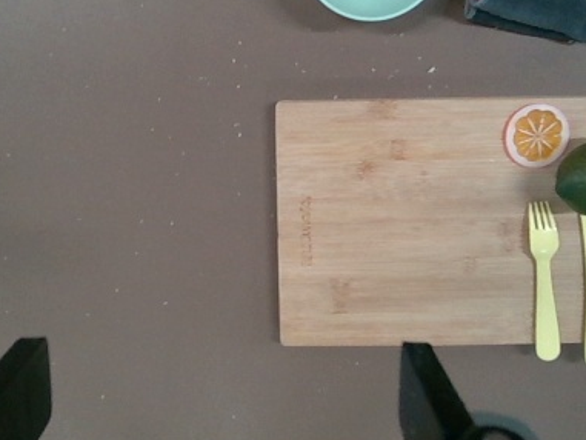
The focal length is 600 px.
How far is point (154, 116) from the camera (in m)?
0.555
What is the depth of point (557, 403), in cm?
59.3
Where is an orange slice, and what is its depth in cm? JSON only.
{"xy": [537, 130], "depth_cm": 52.6}
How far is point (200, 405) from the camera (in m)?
0.607
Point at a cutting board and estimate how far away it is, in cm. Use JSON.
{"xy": [405, 240], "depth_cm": 55.3}
